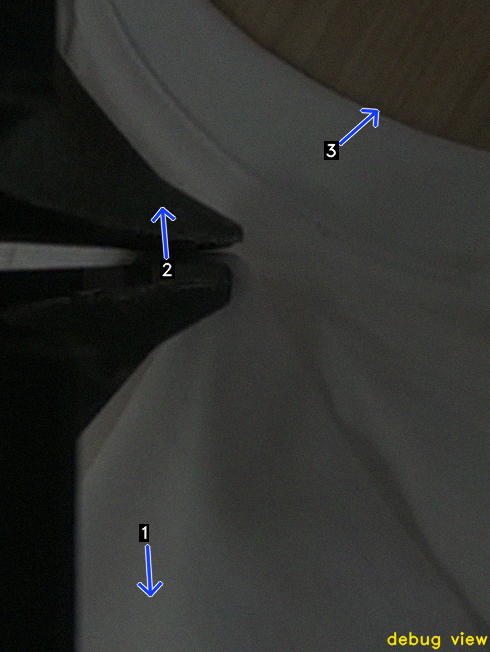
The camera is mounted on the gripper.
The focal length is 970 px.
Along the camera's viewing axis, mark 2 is 113 mm out.
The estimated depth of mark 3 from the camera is 158 mm.
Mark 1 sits 172 mm from the camera.
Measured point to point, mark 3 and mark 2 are 59 mm apart.
